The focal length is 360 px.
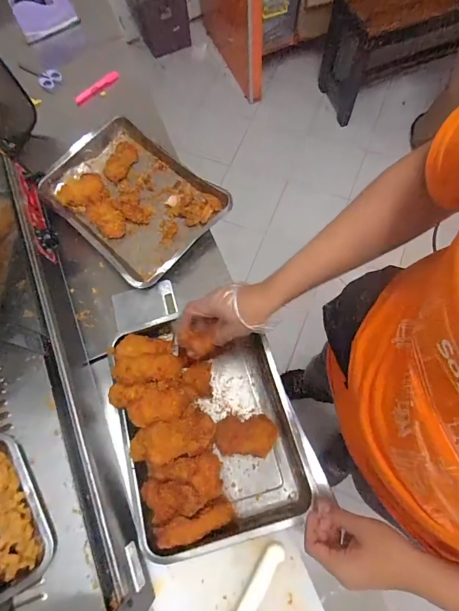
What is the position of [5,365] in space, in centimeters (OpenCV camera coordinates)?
(-37.1, 9.9, 59.2)

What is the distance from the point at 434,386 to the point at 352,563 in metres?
0.280

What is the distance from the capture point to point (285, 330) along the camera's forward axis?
1.407 m

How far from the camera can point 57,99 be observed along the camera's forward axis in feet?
3.153

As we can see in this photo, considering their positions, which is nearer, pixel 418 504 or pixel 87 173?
pixel 418 504

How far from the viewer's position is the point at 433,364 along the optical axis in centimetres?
29.6

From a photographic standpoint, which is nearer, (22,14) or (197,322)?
(197,322)

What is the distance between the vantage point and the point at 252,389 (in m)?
0.669

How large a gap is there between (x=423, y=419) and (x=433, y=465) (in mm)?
40

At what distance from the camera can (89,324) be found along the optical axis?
73.5 cm

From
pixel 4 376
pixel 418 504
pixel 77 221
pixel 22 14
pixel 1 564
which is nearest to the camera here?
pixel 418 504

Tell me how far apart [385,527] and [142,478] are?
379 mm

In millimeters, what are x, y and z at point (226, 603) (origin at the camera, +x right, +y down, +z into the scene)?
(-5, 476, 572)

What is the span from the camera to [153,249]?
770mm

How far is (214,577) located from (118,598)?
178mm

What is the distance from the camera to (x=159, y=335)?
70.1 centimetres

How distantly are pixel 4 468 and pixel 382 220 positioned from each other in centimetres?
62.7

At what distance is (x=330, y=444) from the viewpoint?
4.264 feet

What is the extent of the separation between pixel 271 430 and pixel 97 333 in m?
0.392

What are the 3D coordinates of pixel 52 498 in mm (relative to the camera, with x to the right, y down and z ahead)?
(-262, 286, 530)

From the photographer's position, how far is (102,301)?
0.744 metres

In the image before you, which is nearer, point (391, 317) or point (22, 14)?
point (391, 317)

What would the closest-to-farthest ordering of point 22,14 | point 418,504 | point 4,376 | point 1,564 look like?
point 418,504
point 1,564
point 4,376
point 22,14
